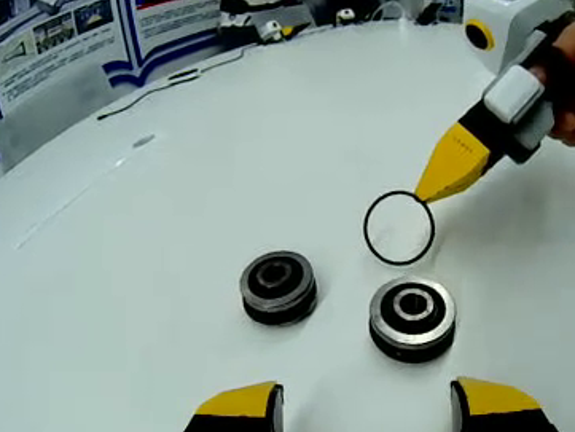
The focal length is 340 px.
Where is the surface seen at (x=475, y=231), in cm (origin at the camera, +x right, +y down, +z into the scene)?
(12.4, 1.0, 19.9)

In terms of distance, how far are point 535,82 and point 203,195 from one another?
27.8 cm

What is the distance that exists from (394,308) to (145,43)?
97.94 inches

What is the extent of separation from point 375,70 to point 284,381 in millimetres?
574

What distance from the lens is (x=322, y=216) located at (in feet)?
0.810

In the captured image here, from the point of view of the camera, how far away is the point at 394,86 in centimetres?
47.8

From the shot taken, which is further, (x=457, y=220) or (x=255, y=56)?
(x=255, y=56)

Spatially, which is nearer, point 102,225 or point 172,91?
point 102,225

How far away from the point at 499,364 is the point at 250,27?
5.098ft

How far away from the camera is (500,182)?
0.777 feet

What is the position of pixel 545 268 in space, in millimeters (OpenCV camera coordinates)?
(155, 32, 159)

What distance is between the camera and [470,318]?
5.94 inches

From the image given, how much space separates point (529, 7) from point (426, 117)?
8.76 inches

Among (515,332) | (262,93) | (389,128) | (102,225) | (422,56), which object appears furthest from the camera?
(422,56)

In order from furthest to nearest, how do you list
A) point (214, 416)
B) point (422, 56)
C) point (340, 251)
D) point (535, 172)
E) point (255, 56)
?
point (255, 56) → point (422, 56) → point (535, 172) → point (340, 251) → point (214, 416)

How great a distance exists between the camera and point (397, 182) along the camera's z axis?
0.264m

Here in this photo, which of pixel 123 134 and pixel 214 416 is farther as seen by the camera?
pixel 123 134

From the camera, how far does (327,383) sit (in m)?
0.144

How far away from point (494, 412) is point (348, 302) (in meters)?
0.110

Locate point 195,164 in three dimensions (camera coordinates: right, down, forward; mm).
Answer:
(-106, -57, 371)

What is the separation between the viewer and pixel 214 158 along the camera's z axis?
0.370 metres

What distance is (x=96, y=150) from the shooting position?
53.5 centimetres

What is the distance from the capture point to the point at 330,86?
523 mm
